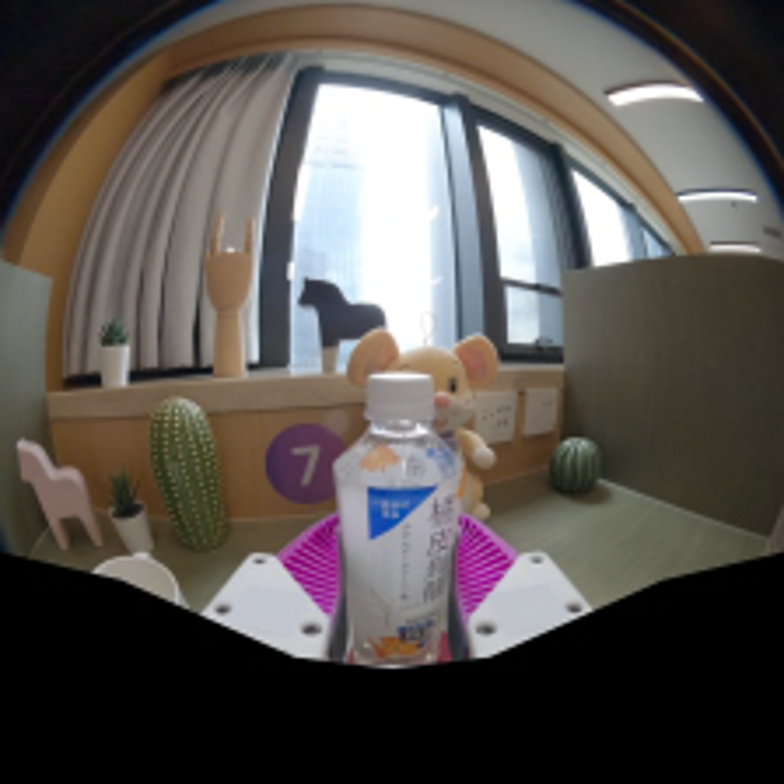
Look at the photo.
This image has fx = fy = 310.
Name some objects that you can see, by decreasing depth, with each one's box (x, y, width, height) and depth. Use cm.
- black horse figurine: [298, 276, 87, 95], 46.6 cm
- wooden hand model: [206, 217, 50, 161], 41.3 cm
- plush mouse toy: [346, 329, 151, 193], 36.8 cm
- tall green cactus: [150, 396, 78, 154], 26.8 cm

